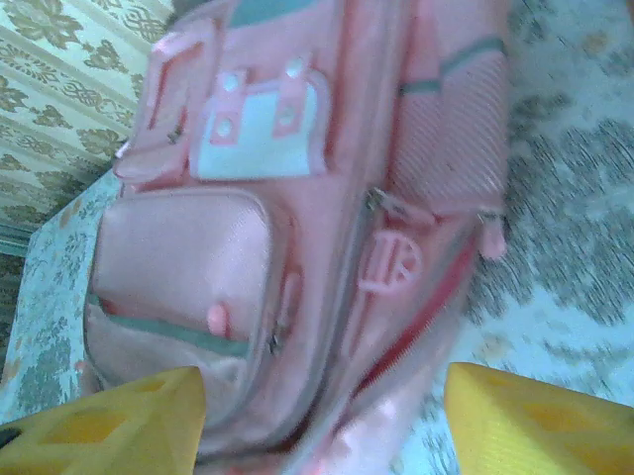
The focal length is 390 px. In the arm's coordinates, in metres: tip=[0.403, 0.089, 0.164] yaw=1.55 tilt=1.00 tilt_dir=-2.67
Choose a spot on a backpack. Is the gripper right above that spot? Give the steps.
Backpack: at (309, 167)
Spot straight below the gripper: (491, 388)
Offset right in the image ≈ -0.062 m
Offset up in the image ≈ 0.123 m
Image right, in the arm's axes = (cos(yaw), sin(yaw)) = (cos(1.55), sin(1.55)) = (0.021, 1.000)
Image up, in the arm's axes = (-sin(yaw), cos(yaw)) = (-1.000, 0.021)
Move = offset right * image right + offset up * image up = -0.062 * (0.021, 1.000) + 0.123 * (-1.000, 0.021) = (-0.124, -0.059) m
Target = tip + move = (0.403, 0.089) + (-0.124, -0.059) = (0.279, 0.030) m
Length of the move = sqrt((-0.124)^2 + (-0.059)^2) = 0.137 m
Lined up (within 0.02 m)? 0.137 >= 0.02, so no
